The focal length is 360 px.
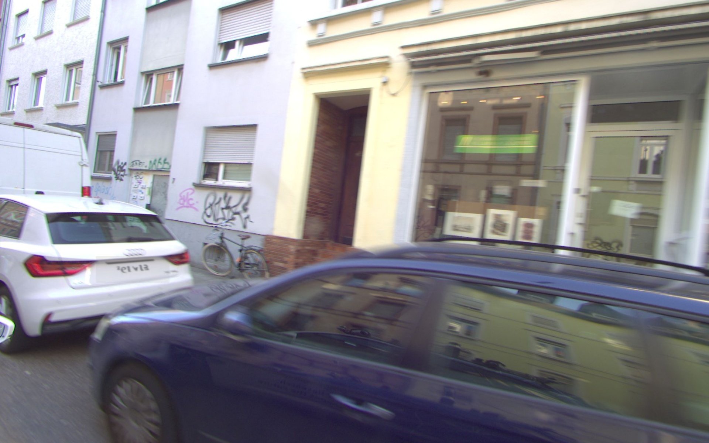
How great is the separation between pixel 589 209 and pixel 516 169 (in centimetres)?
503

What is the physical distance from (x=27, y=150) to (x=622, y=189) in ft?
40.4

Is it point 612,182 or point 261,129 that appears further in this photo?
point 612,182

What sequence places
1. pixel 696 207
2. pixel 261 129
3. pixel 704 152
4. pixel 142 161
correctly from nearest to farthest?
pixel 704 152 → pixel 696 207 → pixel 261 129 → pixel 142 161

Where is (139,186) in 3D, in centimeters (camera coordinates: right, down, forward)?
(-586, -116, 987)

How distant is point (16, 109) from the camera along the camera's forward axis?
47.5ft

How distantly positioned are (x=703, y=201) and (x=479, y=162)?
6.63 m

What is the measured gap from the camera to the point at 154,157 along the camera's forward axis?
942 cm

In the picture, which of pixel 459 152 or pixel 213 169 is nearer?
pixel 459 152

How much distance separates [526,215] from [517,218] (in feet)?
0.44

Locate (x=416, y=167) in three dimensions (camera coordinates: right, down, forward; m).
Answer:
(0.96, -0.98, 5.78)

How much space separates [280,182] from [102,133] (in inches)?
292

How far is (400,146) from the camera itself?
19.1ft

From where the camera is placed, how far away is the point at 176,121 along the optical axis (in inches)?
357

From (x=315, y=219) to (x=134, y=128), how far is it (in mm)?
6480

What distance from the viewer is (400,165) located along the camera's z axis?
5829mm

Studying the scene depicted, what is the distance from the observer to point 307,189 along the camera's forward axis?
272 inches

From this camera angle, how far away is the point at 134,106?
10.1 metres

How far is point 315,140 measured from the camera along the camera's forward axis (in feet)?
22.9

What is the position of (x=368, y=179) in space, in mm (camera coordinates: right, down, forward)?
(201, -830, 6073)

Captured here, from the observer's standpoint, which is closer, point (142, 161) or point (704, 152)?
point (704, 152)

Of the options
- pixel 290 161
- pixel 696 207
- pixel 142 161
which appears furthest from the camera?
pixel 142 161

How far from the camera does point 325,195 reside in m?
7.39
